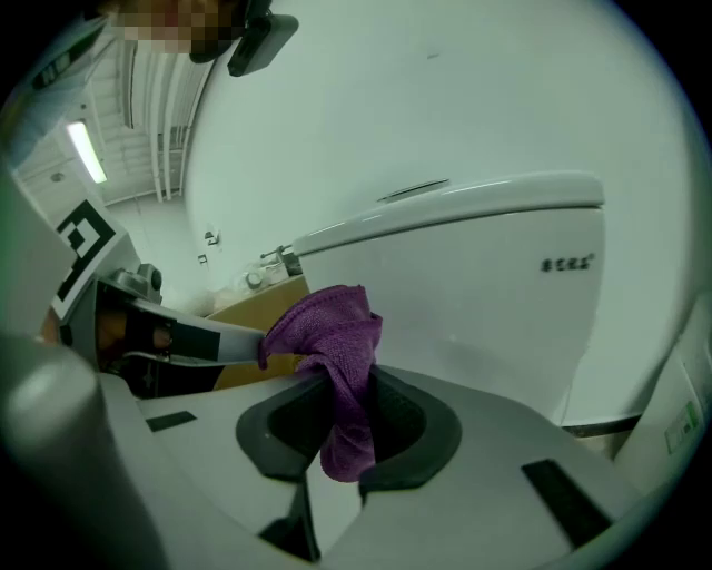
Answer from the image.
### what is distance of pixel (398,272) to the camera
I need it in inches. Answer in a sentence.
I'd estimate 6.4 inches.

### Find how much deeper pixel (235,281) is than pixel (507,232) in this image. I need it in inches. Answer in a sentence.
Pixel (235,281) is farther by 16.0 inches.

### Given pixel (223,249) and pixel (288,382), return the one farther from the camera. Answer in a sentence.
That's pixel (223,249).

### Tell me how far into the scene pixel (308,399) sits, measured from the camera. I need it in inches. Answer in a sentence.
I'd estimate 2.7 inches.

### Along the viewing direction, how far away is pixel (248,343) in inches? Answer in a sentence.
I'd estimate 4.3 inches.

